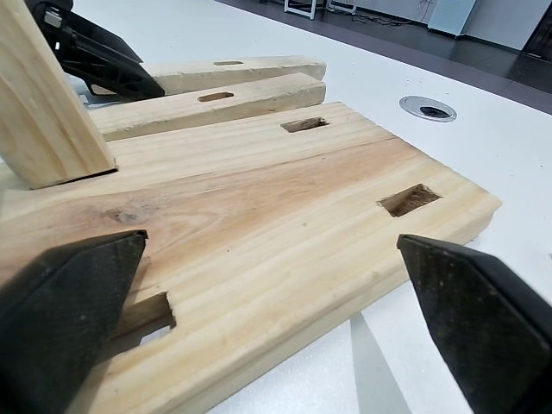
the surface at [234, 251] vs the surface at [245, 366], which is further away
The surface at [234, 251]
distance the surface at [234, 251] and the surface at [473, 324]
3.2 inches
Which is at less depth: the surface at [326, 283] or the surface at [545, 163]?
The surface at [326, 283]
